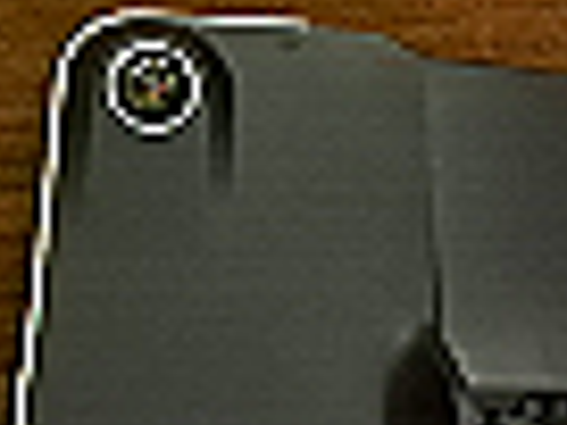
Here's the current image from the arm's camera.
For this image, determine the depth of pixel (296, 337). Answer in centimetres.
Roughly 43.2 centimetres.
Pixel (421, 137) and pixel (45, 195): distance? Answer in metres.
Straight line: 0.229 metres.
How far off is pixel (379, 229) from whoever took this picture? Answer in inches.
17.9 inches, roughly.
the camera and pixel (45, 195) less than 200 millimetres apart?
No
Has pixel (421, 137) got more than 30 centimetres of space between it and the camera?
Yes
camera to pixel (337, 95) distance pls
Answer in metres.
Approximately 0.474 metres.
